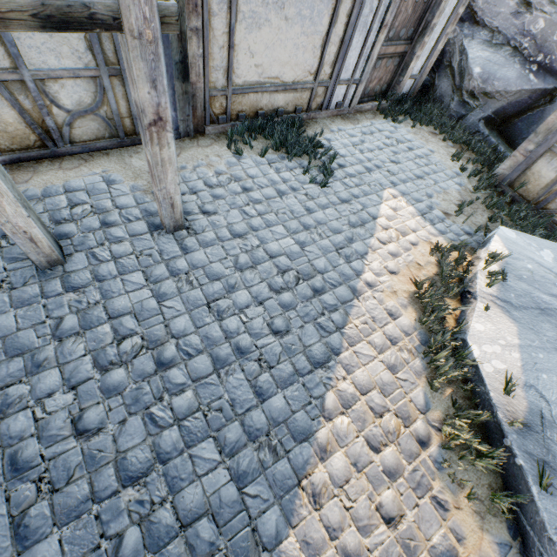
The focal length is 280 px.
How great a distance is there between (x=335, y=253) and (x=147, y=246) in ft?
8.32

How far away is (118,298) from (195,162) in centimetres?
255

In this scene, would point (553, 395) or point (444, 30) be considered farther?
point (444, 30)

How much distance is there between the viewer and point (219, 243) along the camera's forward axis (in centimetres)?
374

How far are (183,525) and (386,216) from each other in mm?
4702

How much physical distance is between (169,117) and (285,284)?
2169mm

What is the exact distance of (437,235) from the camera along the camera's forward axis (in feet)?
15.5

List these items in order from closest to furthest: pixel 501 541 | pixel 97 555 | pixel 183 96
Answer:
1. pixel 97 555
2. pixel 501 541
3. pixel 183 96

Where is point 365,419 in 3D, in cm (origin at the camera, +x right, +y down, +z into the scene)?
(92, 148, 294)

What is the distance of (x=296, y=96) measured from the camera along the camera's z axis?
17.3ft

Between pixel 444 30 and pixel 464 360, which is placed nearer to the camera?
pixel 464 360

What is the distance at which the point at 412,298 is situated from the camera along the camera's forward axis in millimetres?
3908

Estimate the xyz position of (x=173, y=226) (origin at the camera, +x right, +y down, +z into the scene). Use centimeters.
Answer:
(-135, -67, 359)

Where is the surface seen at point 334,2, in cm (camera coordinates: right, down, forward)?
(86, -424, 427)

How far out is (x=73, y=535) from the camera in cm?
209

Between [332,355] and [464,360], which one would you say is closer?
[332,355]

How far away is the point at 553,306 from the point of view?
375 cm

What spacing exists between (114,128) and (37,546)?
4647 mm

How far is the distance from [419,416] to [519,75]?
7551mm

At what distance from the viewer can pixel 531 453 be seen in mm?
2752

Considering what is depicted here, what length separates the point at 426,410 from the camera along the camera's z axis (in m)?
3.12

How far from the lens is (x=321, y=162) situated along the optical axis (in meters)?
5.14

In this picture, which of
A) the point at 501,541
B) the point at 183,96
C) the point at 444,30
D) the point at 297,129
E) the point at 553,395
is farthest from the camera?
the point at 444,30
